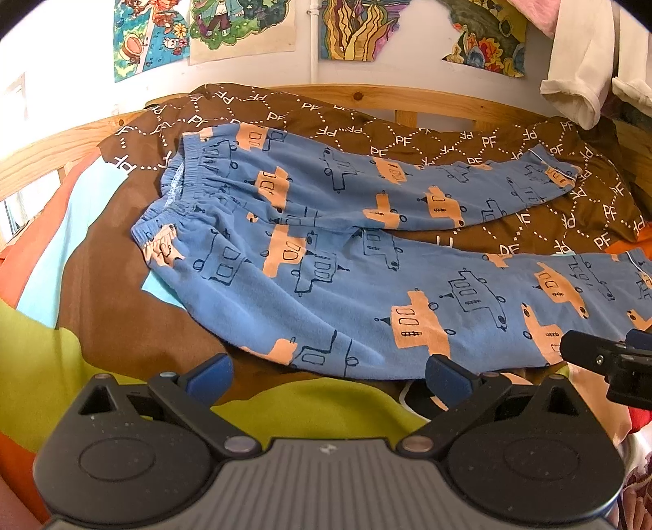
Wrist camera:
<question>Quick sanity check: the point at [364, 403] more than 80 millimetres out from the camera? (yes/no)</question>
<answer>Yes</answer>
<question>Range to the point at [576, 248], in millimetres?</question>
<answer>Its depth is about 337 millimetres.</answer>
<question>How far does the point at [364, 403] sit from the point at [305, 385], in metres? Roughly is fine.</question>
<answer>approx 0.04 metres</answer>
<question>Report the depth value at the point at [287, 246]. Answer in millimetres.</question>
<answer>Approximately 324 millimetres.</answer>
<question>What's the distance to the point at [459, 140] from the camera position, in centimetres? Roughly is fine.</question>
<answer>55 centimetres from the camera.</answer>
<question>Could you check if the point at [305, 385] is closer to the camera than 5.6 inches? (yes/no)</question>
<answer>No</answer>
